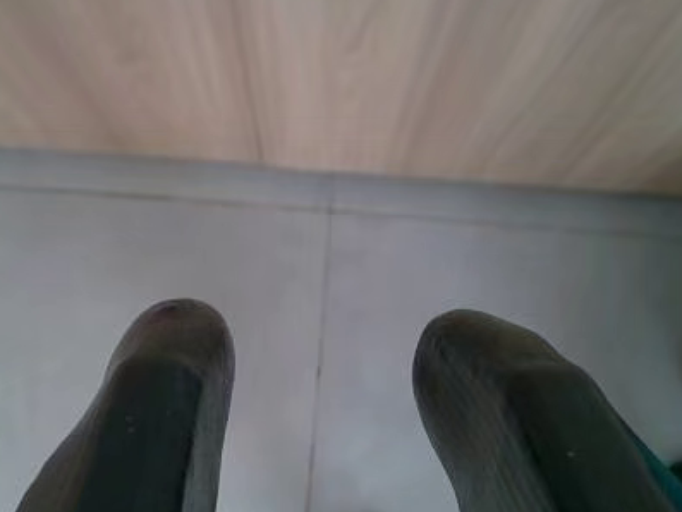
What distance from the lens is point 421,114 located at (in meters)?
0.545

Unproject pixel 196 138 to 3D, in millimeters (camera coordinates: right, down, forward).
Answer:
(-130, -106, 626)

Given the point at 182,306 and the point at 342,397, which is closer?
the point at 182,306

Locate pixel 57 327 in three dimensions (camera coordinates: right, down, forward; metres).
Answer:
(-0.284, 0.071, 0.676)

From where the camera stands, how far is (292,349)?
67.7cm

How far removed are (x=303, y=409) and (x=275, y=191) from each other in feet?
0.718

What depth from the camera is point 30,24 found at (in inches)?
17.36

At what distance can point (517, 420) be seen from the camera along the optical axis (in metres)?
0.070

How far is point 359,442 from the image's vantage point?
0.657m

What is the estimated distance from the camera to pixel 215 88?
20.49 inches

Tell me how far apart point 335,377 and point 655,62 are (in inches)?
14.79

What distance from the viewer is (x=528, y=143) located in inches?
23.57

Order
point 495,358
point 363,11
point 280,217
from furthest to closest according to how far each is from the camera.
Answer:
1. point 280,217
2. point 363,11
3. point 495,358

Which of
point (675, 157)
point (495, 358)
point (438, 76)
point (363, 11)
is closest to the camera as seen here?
point (495, 358)

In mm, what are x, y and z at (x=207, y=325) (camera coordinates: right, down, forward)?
(-17, 9, 89)

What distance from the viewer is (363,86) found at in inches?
19.85

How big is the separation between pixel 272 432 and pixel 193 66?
0.347 m

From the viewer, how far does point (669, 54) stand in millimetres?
448

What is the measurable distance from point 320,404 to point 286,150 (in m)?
0.241

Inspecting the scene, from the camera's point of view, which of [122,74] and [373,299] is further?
[373,299]

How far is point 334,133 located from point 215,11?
19.7 centimetres

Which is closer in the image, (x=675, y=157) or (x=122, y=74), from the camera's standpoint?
(x=122, y=74)

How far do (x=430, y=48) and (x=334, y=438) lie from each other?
37.2 centimetres
